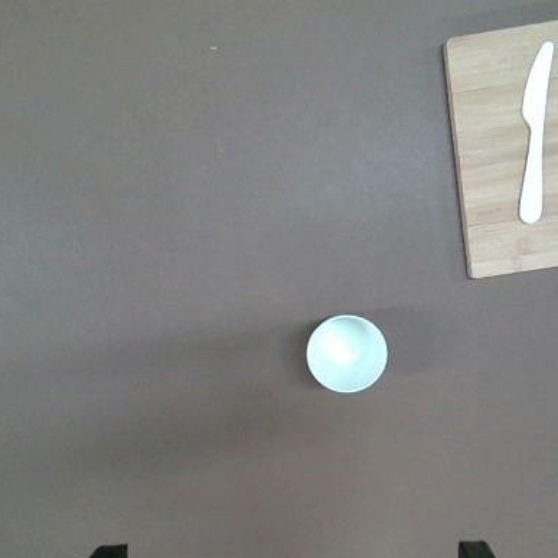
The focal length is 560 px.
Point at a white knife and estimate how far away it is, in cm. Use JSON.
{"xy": [537, 85], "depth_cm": 55.4}
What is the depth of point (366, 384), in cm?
53.6
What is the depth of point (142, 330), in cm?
60.9
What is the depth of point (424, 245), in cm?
59.4
